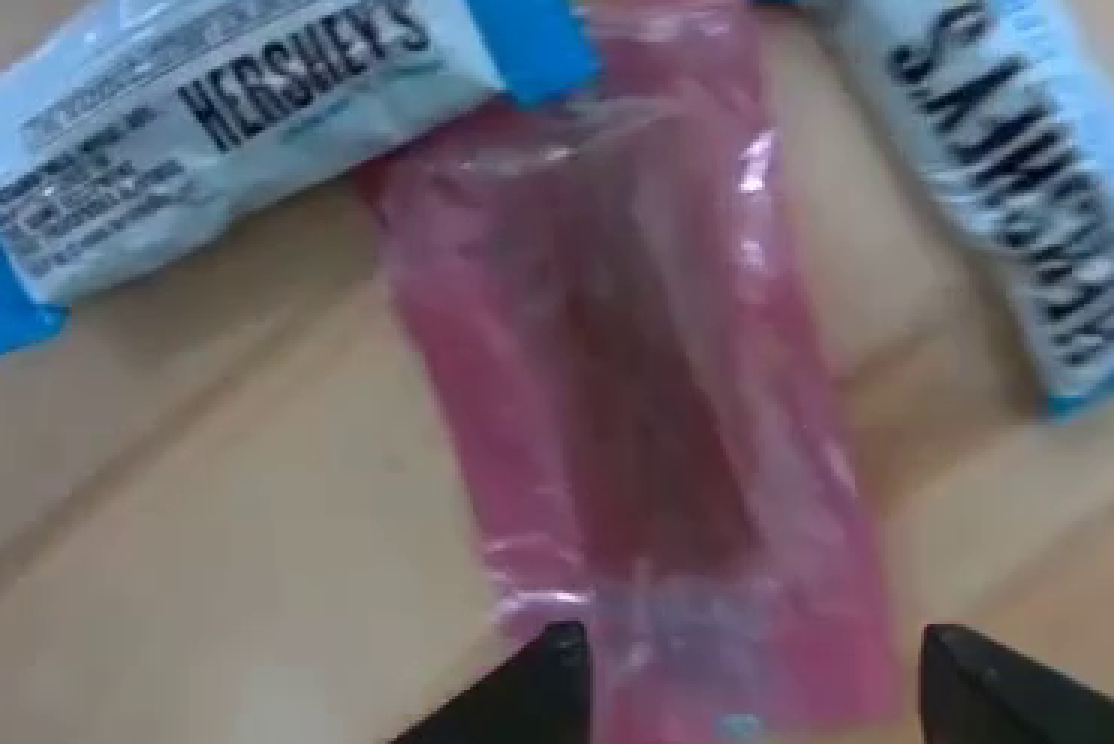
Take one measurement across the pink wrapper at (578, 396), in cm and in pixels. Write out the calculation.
Real size ≈ 5.5 cm
Endpoints: (450, 427), (813, 342)
Size in pixels = √((813 − 450)² + (427 − 342)²) = 373 px
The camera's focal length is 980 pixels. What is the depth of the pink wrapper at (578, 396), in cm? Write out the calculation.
Distance = focal length × real size ÷ size in pixels = 980 × 5.5 ÷ 373 = 14.5 cm
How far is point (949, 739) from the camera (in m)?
0.098
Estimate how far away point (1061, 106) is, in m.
0.122
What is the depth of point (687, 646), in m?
0.153
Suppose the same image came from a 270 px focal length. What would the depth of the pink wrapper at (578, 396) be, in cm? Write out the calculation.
Distance = focal length × real size ÷ size in pixels = 270 × 5.5 ÷ 373 = 4.0 cm
